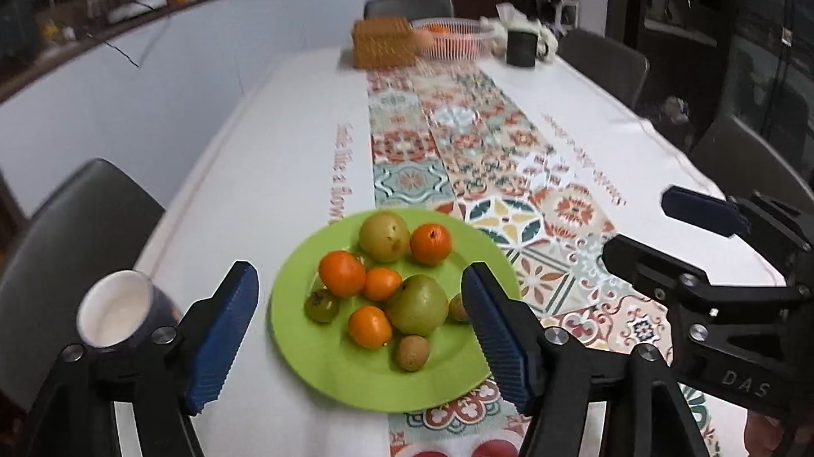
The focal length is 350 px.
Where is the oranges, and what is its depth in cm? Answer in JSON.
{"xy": [341, 274], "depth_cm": 27.3}
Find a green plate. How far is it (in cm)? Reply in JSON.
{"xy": [330, 374], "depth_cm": 23.4}
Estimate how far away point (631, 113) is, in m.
0.583
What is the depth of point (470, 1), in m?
2.113
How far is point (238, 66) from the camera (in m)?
1.884
